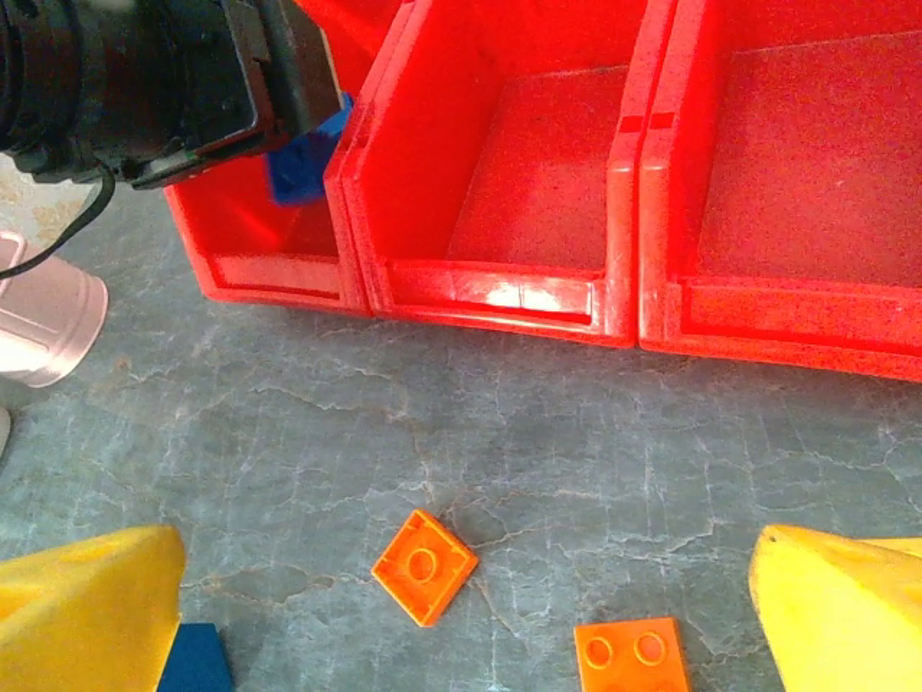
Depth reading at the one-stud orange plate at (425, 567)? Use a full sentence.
The distance from the camera to the one-stud orange plate at (425, 567) is 224 mm.
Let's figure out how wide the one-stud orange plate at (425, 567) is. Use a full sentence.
The real width of the one-stud orange plate at (425, 567) is roughly 33 mm.
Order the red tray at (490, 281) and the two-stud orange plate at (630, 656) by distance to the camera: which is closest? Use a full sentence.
The nearer to the camera, of the red tray at (490, 281) and the two-stud orange plate at (630, 656), is the two-stud orange plate.
